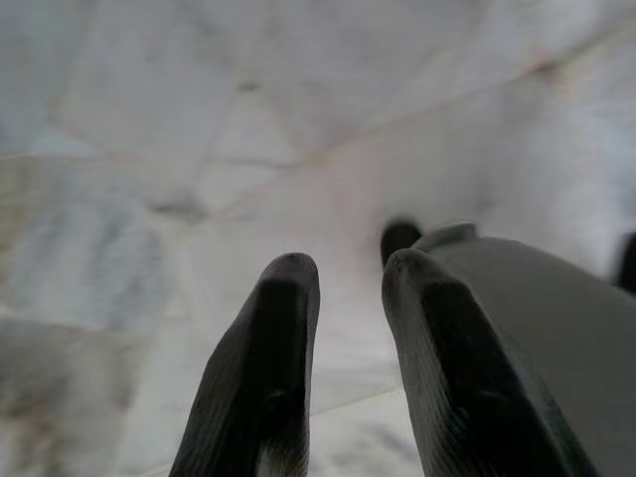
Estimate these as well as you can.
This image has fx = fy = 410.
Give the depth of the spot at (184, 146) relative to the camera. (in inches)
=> Approximately 29in
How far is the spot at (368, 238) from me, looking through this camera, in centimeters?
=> Approximately 64cm
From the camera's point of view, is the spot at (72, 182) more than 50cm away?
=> Yes
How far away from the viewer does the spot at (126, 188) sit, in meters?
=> Approximately 0.76m
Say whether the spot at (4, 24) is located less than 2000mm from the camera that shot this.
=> Yes
